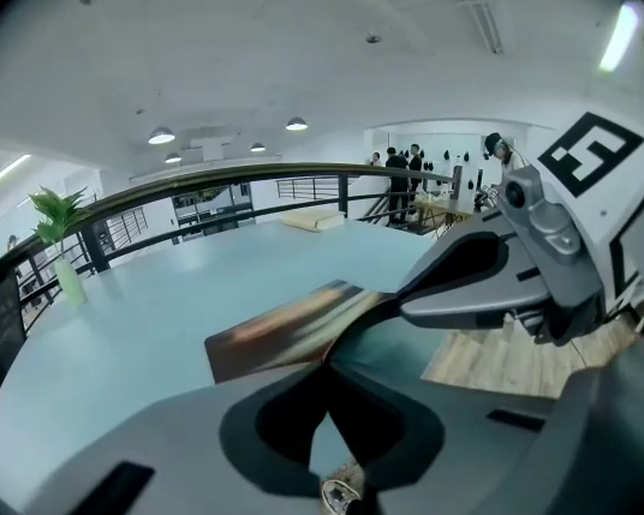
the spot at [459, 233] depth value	12.8 centimetres
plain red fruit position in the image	not in the image
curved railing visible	yes
